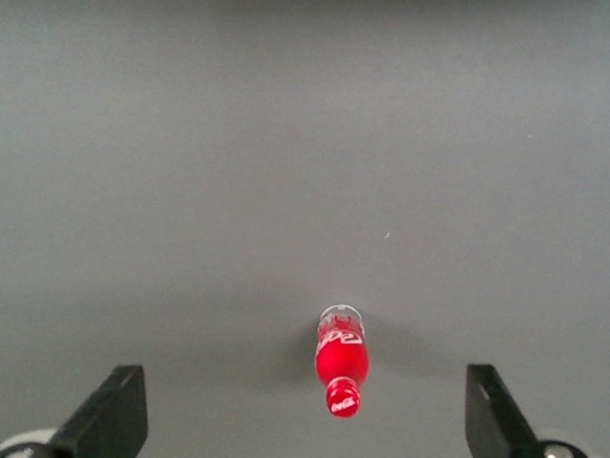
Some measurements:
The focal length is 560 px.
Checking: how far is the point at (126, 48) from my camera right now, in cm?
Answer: Estimated at 60.8 cm.
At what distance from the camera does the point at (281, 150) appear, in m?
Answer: Depth: 0.620 m.
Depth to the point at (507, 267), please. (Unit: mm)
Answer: Roughly 628 mm.
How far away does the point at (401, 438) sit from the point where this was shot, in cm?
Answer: I'd say 67.4 cm.
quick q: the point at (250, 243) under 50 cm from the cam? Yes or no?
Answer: no
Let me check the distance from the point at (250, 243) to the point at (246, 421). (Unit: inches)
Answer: About 8.3 in apart.
